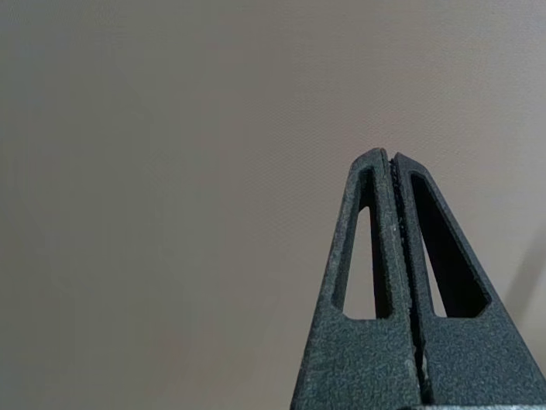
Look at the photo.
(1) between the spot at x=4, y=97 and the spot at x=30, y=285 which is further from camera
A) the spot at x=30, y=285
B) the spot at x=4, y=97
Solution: A)
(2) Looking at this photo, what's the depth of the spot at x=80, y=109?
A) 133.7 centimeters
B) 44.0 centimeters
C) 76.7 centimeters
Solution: B)
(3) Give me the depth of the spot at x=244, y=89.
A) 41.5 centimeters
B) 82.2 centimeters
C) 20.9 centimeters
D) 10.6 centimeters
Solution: A)
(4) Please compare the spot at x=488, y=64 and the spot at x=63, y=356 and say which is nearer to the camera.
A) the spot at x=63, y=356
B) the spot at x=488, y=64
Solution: B)
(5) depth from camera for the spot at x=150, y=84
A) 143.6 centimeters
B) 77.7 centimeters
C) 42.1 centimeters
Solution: C)
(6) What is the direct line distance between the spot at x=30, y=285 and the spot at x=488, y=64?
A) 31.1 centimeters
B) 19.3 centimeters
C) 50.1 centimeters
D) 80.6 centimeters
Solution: C)
